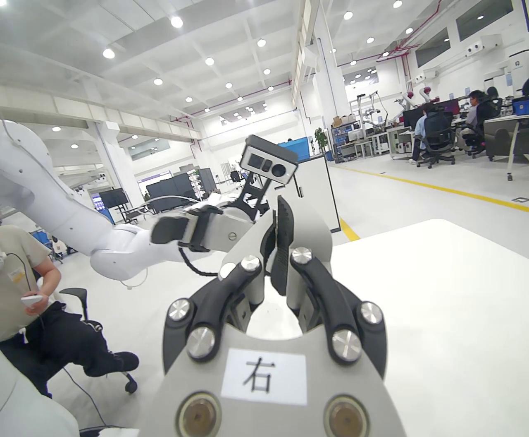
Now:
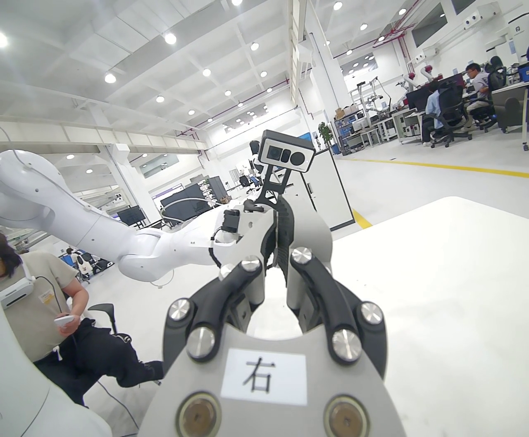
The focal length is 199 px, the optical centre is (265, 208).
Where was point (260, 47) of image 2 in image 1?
[266, 44]
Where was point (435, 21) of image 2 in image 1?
[439, 44]
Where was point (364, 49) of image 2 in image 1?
[368, 61]
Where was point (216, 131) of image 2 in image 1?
[212, 122]
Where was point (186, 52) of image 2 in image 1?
[191, 38]
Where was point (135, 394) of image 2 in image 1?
[101, 383]
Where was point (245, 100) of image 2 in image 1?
[245, 95]
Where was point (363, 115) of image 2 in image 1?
[359, 126]
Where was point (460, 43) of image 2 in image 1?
[460, 69]
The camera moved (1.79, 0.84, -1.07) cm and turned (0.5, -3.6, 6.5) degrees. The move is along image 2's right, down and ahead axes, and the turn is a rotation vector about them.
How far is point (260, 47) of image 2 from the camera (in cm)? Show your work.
Match in image 1: (266, 44)
Lens distortion: small
With the camera's turn undone = (266, 44) rotated by (-0.5, 3.6, -6.5) degrees = (260, 47)
Parallax in x = 260 - 260 = 0 px, too small to triangulate
Estimated depth ≈ 488.6 cm
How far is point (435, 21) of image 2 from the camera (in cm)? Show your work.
Match in image 1: (439, 44)
Lens distortion: too large to triangulate
Estimated depth ≈ 477.0 cm
